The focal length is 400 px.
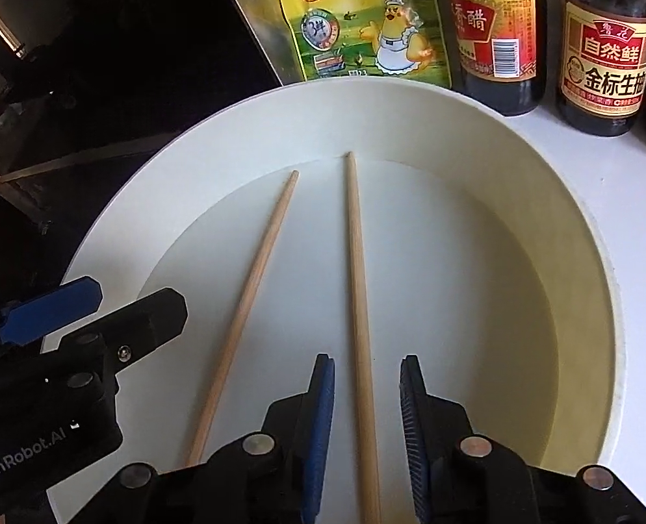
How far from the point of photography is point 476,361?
165mm

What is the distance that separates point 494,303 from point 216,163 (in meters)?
0.193

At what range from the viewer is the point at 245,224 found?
0.256 metres

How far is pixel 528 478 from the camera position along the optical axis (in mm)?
60

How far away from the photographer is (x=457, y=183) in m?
0.208

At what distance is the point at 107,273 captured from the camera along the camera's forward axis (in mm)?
243

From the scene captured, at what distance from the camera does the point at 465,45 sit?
0.225 m

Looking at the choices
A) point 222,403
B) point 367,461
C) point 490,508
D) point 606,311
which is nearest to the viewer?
point 490,508

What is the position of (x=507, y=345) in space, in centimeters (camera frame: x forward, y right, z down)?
(16.3, 8.2, 3.7)

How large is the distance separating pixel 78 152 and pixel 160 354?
415 millimetres

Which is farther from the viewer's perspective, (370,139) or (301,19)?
(301,19)

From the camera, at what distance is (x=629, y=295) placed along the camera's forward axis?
0.555ft

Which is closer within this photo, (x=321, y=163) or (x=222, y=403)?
(x=222, y=403)

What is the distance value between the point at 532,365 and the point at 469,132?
0.113m

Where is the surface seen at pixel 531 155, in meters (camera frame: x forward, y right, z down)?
(0.143, 0.084, -0.045)

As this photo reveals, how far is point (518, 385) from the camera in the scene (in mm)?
152

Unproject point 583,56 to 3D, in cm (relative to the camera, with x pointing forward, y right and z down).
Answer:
(18.1, 15.4, -12.9)

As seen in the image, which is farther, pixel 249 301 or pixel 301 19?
pixel 301 19

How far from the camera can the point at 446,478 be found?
0.068m

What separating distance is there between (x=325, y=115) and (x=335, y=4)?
12.0 cm

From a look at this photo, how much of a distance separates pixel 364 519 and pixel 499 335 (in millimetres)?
103

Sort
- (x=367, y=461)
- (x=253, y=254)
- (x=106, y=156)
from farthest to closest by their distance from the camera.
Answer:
(x=106, y=156)
(x=253, y=254)
(x=367, y=461)

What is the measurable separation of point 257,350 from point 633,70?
27.8cm
